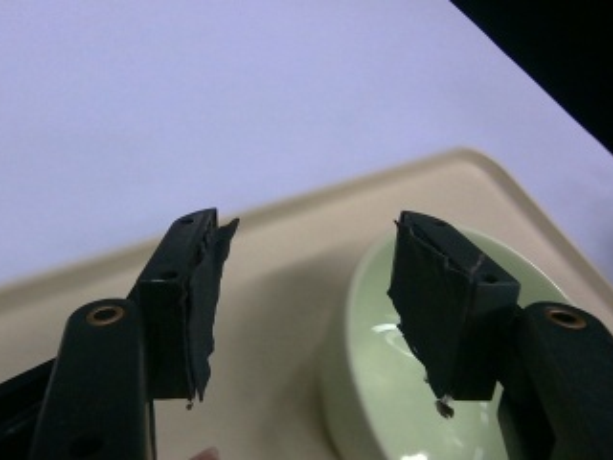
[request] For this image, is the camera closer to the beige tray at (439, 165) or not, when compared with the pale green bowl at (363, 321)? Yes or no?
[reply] No.
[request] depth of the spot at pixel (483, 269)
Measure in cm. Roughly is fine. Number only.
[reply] 8
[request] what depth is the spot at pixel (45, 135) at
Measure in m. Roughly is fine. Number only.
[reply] 0.20
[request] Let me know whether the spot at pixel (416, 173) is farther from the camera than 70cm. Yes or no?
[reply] No.
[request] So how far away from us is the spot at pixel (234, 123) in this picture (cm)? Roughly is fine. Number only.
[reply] 26
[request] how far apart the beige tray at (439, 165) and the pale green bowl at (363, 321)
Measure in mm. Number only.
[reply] 159
